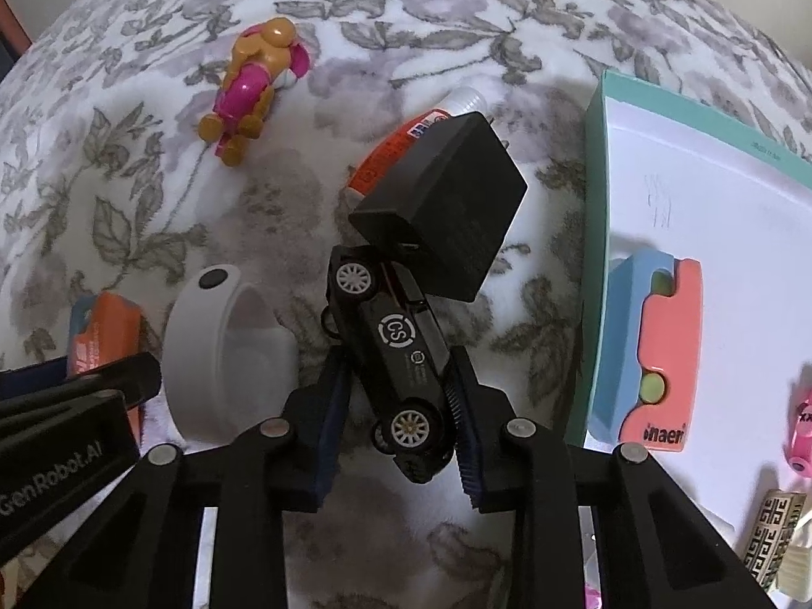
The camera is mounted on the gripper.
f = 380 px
Query: Would the black toy car make it through a 10 mm-wide passage? Write 1 for yes and 0 for no.
Result: 0
Query: Give me the range from the camera to the black toy car.
Result: approximately 105 mm
